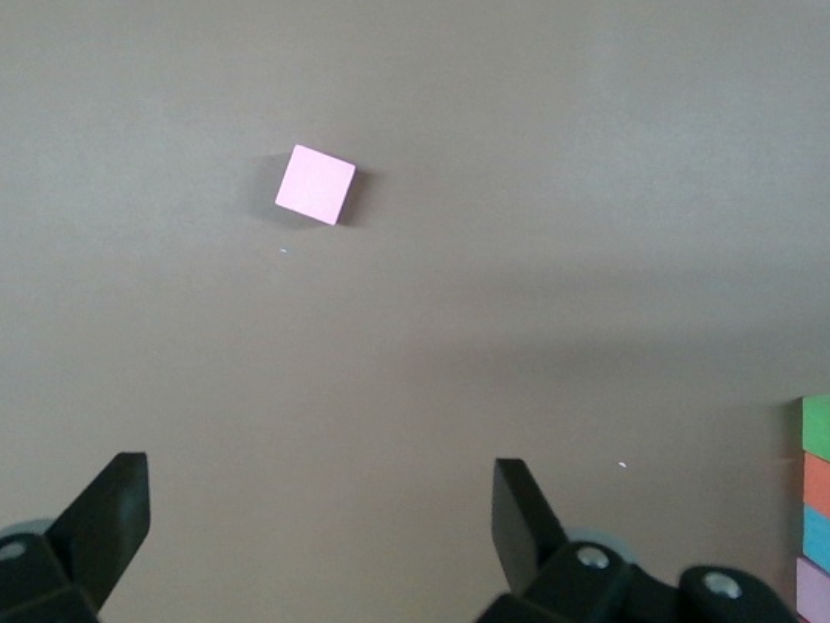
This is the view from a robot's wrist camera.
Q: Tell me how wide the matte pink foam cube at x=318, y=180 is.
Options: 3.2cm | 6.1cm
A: 6.1cm
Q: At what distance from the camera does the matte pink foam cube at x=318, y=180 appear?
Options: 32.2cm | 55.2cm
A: 55.2cm
